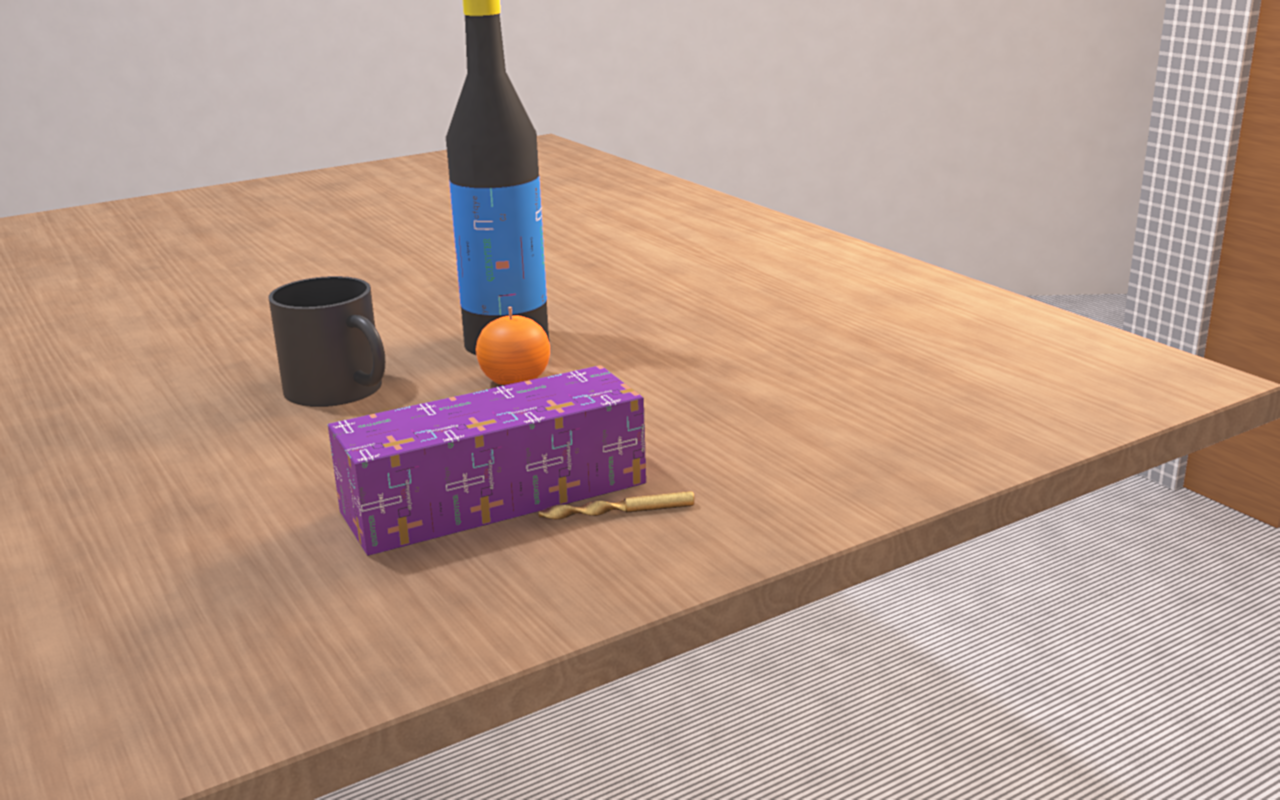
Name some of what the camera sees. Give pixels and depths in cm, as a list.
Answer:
- mug [327,341]: 99.7 cm

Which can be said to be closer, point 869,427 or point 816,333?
point 869,427

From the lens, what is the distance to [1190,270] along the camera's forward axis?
2.65m

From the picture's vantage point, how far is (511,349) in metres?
1.01

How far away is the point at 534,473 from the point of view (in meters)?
0.83

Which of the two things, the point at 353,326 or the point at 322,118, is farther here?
the point at 322,118

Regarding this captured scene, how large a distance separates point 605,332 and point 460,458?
14.63 inches

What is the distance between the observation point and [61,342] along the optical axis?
1171mm

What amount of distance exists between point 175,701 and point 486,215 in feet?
1.66

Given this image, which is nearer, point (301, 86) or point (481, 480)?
point (481, 480)

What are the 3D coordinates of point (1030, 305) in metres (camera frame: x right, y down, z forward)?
(0.364, -0.088, 1.188)

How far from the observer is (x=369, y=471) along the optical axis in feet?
2.56

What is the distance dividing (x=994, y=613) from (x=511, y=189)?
166.4 cm

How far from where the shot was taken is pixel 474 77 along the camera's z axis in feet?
3.38

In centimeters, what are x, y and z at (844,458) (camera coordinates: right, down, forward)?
(14.6, 4.2, 90.7)

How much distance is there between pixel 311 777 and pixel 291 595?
0.15 meters

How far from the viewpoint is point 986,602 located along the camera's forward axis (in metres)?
2.44

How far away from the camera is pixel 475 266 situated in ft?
3.52
